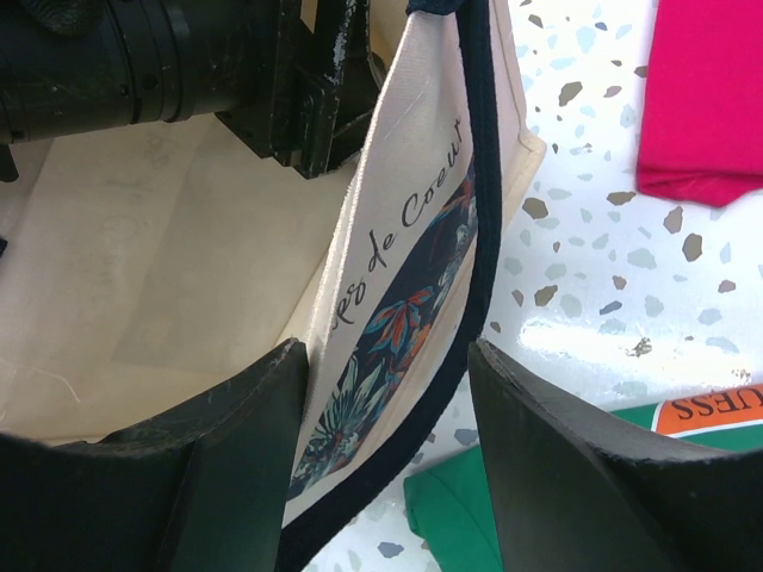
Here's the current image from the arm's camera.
<question>How far is the fingertip position from the red cloth at (700, 154), in centimetres? Round it. Reply in plain English.</question>
<answer>Around 31 centimeters to the red cloth at (700, 154).</answer>
